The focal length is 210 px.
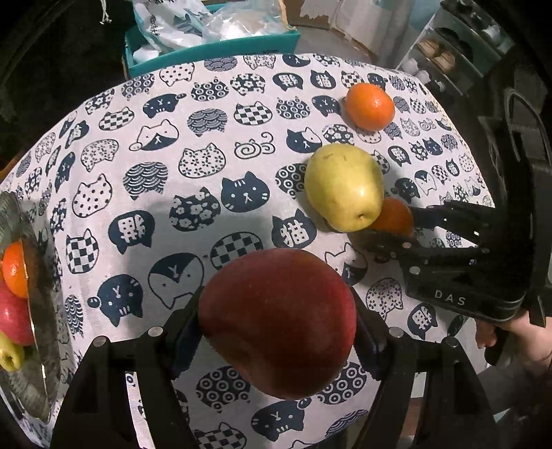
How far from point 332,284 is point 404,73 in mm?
449

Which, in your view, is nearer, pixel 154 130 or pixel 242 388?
pixel 242 388

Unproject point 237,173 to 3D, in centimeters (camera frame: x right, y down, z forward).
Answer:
(-3.2, -5.2, 17.7)

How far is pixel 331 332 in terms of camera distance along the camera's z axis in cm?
6.4

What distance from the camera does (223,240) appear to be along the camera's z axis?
158 mm

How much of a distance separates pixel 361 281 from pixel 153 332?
161 millimetres

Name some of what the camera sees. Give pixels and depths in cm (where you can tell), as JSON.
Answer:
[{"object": "cat-print tablecloth", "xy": [207, 166], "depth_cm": 17.1}, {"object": "teal box", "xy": [214, 48]}, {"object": "red apple", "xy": [278, 323], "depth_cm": 6.3}, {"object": "metal bowl", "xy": [38, 311]}]

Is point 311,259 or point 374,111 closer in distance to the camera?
point 311,259

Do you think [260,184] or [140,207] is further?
[260,184]

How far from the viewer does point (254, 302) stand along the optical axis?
0.222ft

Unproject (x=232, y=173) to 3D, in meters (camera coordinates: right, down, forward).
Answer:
(-0.036, -0.052, 0.176)

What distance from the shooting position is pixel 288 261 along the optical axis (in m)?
0.078

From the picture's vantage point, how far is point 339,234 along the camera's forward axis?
7.18 inches

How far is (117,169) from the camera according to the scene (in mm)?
139

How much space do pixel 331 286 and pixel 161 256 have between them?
0.121 m

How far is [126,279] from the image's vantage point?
12.0 cm

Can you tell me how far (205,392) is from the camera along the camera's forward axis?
11.4 centimetres

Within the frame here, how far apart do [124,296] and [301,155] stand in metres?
0.196
